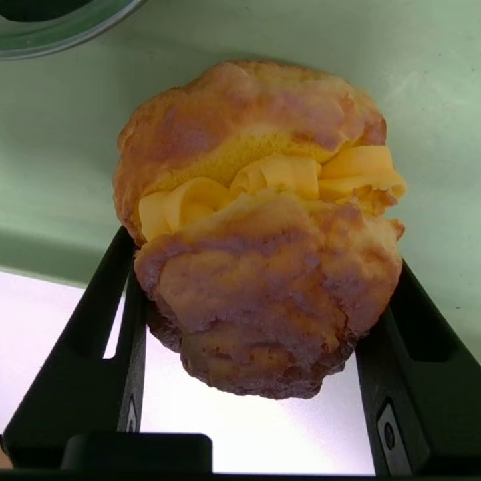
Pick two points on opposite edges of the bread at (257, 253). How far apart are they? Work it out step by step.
True size ~ 8.1 cm
Endpoints: (255, 394), (261, 61)
Apparent size = sqrt((261 - 255)**2 + (394 - 61)**2) = 333 px
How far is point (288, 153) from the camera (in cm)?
9.9
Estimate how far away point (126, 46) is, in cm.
11.3
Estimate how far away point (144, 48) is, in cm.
11.3
